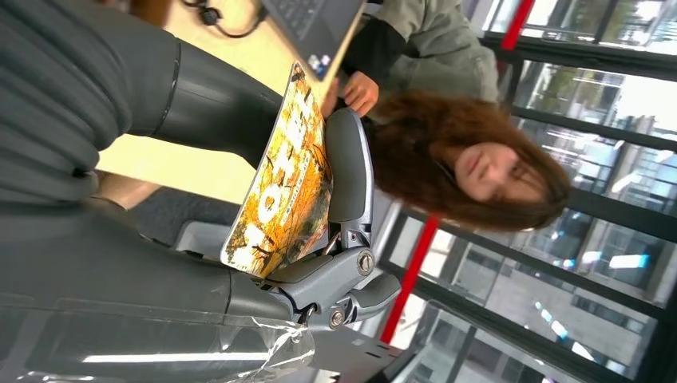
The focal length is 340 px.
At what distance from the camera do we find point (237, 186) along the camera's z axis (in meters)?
0.58

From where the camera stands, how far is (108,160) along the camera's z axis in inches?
15.25
